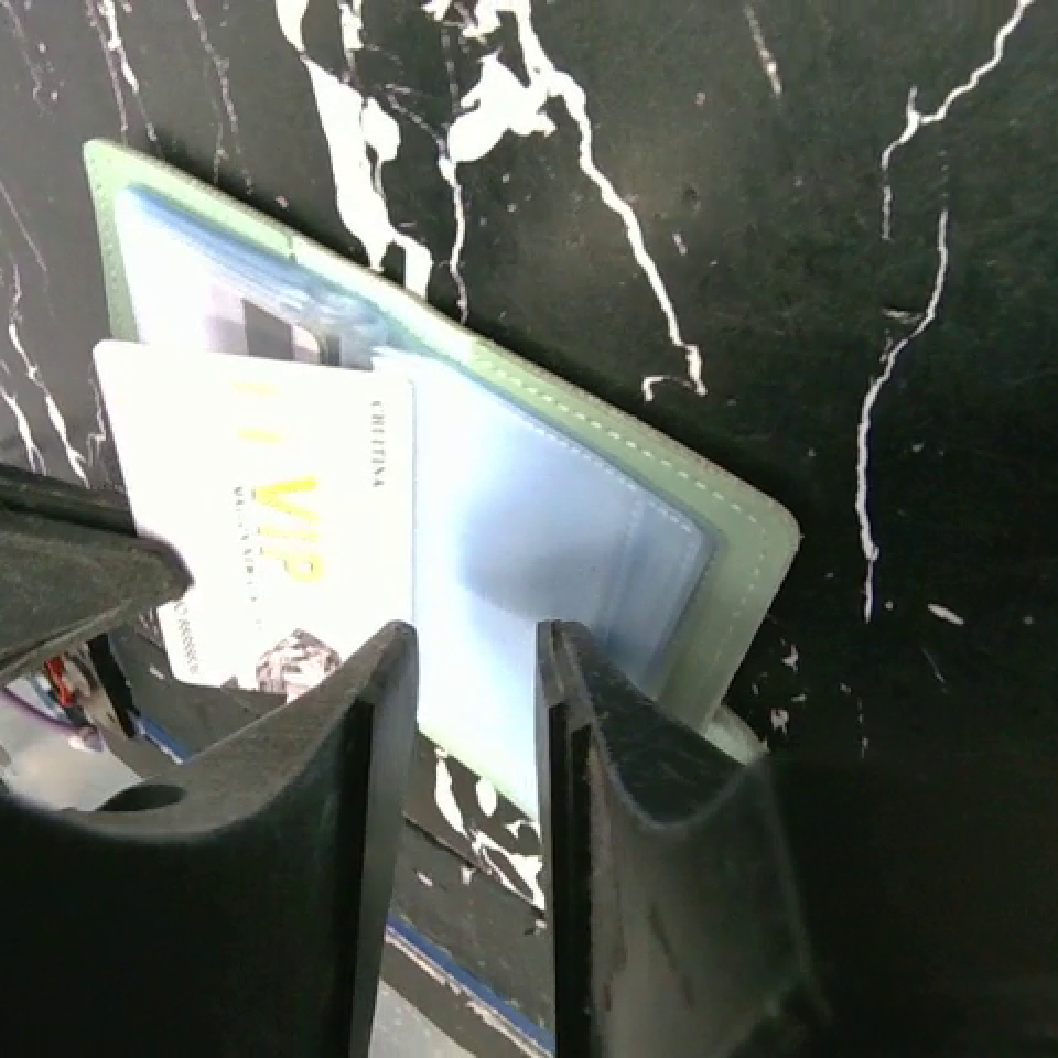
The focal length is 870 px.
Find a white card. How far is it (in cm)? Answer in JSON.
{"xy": [267, 468], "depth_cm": 15.7}
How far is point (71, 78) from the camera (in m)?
0.178
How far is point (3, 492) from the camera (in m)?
0.159
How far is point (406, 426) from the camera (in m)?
0.150
